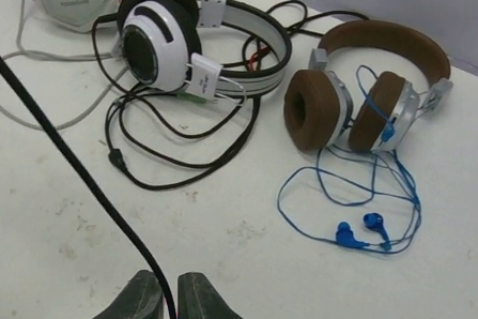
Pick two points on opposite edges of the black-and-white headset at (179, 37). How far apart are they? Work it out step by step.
True size ≈ 20.1 cm
Edge pixels: (118, 11), (281, 81)
Apparent size = √((281 − 118)² + (81 − 11)²) = 177 px
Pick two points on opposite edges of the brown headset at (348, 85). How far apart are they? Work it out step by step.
True size ≈ 17.5 cm
Edge pixels: (289, 85), (450, 85)
Apparent size = 450 − 289 = 161 px
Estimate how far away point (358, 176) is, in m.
0.480
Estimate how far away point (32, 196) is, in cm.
48.5
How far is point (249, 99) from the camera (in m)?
0.546
